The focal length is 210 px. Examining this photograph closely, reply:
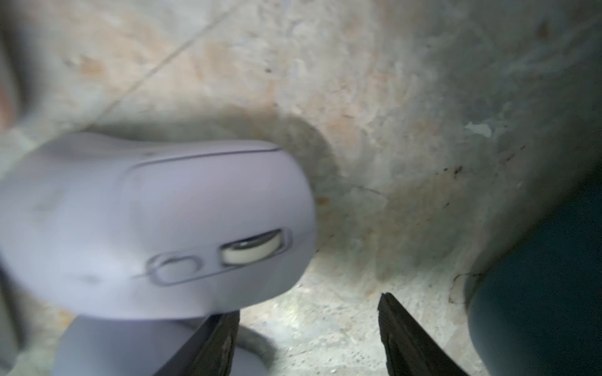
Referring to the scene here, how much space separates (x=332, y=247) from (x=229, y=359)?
2.40 inches

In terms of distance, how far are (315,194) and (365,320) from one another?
0.251ft

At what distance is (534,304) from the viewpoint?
0.262ft

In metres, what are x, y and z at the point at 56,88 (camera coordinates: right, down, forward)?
(-0.087, -0.032, 0.074)

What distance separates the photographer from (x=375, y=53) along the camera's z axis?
2.91 inches

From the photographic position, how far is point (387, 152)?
8.6cm

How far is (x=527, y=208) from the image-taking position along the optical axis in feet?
0.315

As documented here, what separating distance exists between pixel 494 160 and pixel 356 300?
0.087 metres

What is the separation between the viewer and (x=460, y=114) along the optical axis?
0.268ft

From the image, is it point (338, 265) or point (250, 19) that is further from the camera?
point (338, 265)

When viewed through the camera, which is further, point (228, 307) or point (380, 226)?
point (380, 226)

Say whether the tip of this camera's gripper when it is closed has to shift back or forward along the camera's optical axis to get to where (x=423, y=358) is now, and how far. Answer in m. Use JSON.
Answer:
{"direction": "back", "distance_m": 0.033}

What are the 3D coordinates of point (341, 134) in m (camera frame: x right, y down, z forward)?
(0.015, -0.019, 0.083)

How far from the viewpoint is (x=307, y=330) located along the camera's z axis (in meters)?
0.118

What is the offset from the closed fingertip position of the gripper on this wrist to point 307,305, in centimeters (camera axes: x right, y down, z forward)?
(0.1, 0.8, 1.7)

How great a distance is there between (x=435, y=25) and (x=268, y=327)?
147 mm

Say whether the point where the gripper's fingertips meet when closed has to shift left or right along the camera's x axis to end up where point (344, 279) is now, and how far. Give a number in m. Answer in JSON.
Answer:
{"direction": "right", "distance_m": 0.020}

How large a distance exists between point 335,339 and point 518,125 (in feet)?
0.426

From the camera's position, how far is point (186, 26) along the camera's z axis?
0.069m

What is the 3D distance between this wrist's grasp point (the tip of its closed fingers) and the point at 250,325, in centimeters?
4.1

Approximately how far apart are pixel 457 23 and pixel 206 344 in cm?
13.2

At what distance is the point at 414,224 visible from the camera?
3.84 inches

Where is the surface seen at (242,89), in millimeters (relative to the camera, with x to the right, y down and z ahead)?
(-22, -33, 76)

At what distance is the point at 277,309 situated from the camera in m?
0.112
